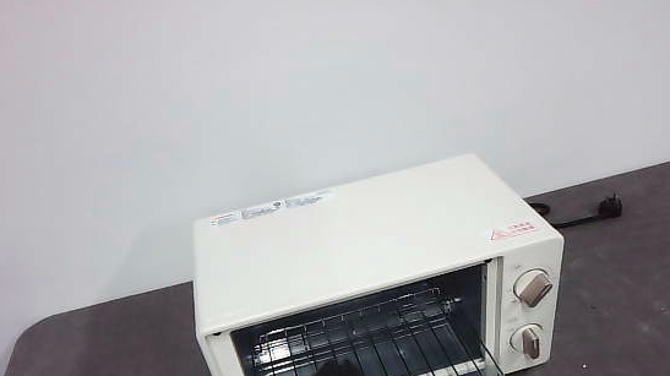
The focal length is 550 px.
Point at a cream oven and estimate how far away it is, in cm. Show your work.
Position in the image: (417, 274)
Edge pixels: (197, 332), (553, 318)
Size in pixels = sqrt((553 - 197)^2 + (332 - 318)^2) = 356 px
Actual size: about 37.1 cm
Depth = focal length * actual size / size in pixels = 550 * 37.1 / 356 = 57.3 cm
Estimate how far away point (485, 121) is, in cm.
88.6
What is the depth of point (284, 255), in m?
0.576
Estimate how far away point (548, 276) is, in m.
0.561
